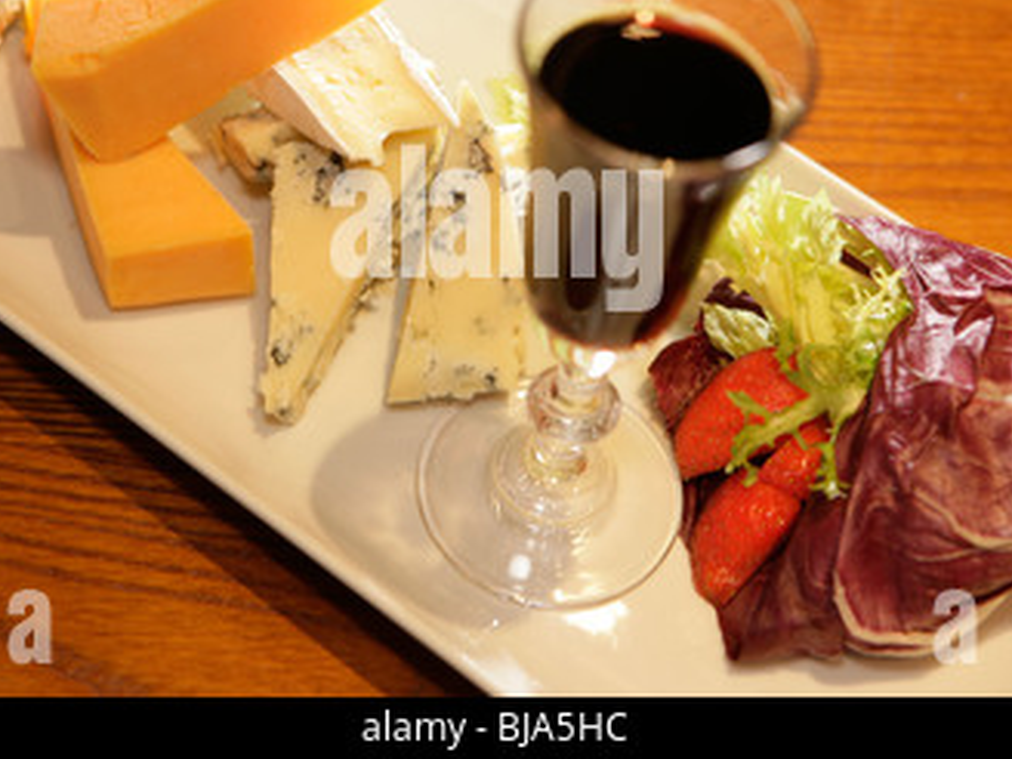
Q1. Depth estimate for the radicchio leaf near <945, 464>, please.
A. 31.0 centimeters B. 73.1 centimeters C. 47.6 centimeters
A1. C

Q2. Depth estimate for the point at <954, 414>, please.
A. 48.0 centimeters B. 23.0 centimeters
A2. A

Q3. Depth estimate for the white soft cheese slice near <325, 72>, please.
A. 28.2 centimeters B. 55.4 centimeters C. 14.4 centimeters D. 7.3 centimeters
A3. B

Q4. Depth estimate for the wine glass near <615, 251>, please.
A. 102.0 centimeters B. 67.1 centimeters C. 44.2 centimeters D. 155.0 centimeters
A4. C

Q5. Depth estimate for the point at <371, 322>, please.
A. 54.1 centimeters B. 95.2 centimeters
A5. A

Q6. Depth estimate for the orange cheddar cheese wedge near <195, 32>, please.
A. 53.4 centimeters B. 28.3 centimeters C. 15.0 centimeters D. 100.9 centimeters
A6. A

